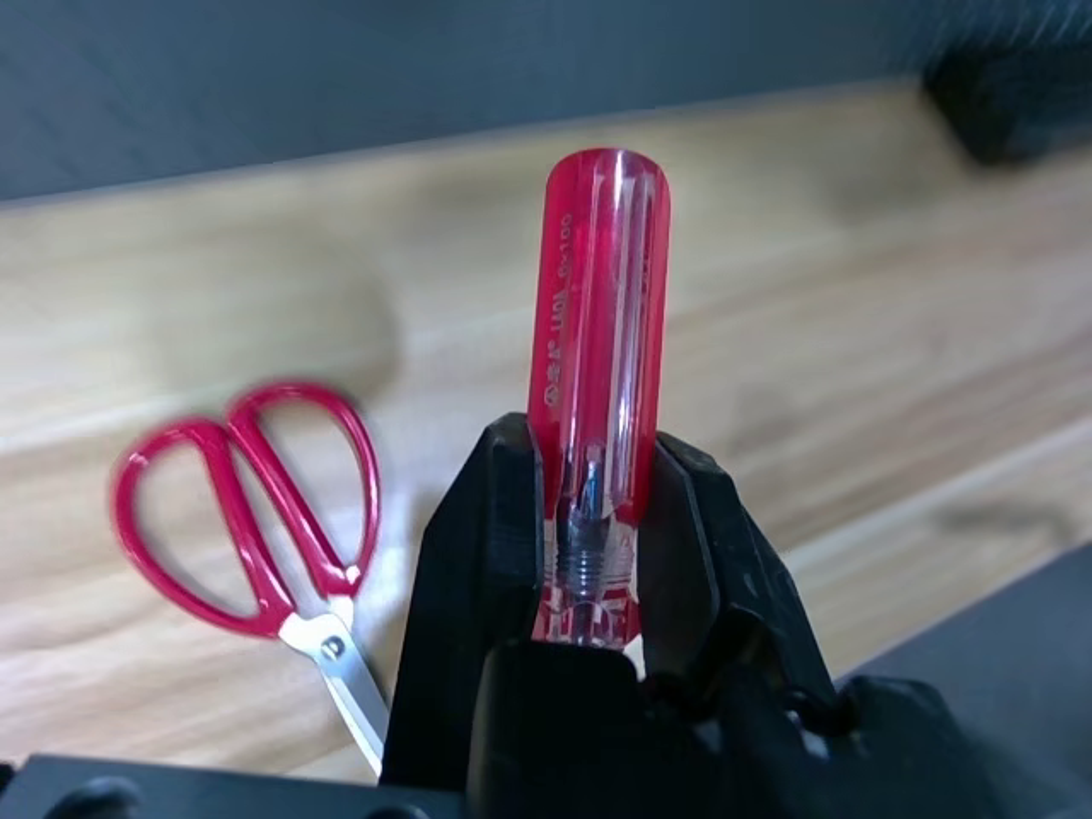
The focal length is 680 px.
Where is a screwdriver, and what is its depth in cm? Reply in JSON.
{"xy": [611, 377], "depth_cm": 11.9}
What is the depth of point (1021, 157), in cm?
41.6
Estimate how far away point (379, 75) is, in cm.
27.2
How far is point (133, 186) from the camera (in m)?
0.268
